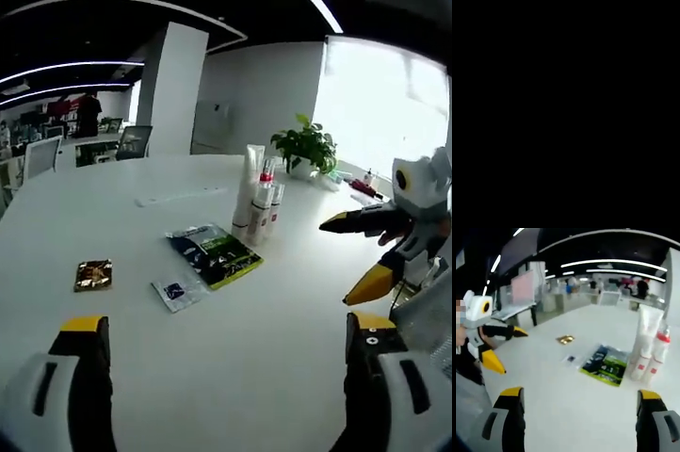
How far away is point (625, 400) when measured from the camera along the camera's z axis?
16.5 cm

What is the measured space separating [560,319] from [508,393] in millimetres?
626

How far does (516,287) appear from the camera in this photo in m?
0.651

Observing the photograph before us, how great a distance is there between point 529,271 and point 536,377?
65.4 cm

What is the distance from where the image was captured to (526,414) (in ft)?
0.538

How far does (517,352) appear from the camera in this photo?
1.240ft

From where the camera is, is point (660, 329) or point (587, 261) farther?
point (587, 261)

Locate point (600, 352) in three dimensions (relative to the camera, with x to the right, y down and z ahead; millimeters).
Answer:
(111, 43, 322)

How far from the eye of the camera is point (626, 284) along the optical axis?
11.821ft

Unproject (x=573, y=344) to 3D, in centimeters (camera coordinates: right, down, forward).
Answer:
(2.3, 1.7, 39.0)

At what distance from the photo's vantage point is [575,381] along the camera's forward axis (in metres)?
0.240

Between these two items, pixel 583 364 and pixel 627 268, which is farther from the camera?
pixel 627 268

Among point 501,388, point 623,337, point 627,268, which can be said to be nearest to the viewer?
point 501,388

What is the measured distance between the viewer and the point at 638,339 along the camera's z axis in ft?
0.640

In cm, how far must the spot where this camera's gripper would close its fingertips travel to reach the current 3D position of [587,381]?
12.2

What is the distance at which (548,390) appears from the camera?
0.224m

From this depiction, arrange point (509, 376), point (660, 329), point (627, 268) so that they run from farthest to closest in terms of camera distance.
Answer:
point (627, 268), point (509, 376), point (660, 329)

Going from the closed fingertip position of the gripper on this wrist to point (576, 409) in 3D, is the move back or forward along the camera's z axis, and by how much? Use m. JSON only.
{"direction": "forward", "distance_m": 0.050}

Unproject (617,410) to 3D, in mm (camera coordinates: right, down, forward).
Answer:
(101, 149, 151)

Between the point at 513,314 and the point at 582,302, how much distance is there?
2346 millimetres

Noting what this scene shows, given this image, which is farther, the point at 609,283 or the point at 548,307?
the point at 609,283

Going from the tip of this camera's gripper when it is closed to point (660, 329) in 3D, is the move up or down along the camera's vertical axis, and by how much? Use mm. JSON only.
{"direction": "up", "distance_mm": 91}

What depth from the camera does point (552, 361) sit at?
31.6 cm

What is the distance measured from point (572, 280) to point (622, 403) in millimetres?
4242

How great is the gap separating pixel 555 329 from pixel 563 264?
5.218m

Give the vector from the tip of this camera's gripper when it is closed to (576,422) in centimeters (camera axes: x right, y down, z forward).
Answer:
(-1.7, 10.2, 2.3)

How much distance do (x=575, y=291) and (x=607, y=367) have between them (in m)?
2.943
